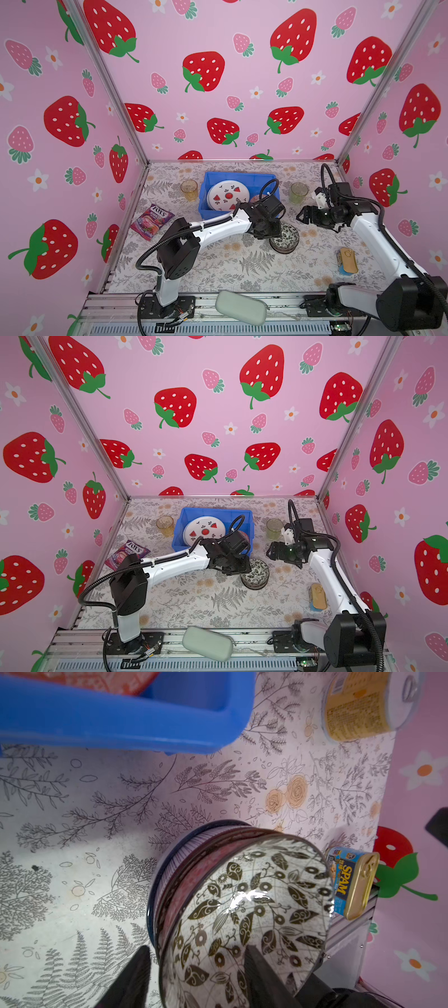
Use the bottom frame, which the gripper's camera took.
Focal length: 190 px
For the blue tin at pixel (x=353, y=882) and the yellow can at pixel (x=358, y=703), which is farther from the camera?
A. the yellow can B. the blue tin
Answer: B. the blue tin
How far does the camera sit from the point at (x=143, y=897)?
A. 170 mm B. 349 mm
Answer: A. 170 mm
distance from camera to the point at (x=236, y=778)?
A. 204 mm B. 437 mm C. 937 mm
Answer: A. 204 mm
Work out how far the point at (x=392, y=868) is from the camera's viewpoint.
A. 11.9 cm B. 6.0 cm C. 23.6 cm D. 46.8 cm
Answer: D. 46.8 cm
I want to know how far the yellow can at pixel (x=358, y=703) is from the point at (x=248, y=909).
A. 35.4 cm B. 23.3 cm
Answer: B. 23.3 cm
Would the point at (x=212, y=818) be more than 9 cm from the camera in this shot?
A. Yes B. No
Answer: A. Yes
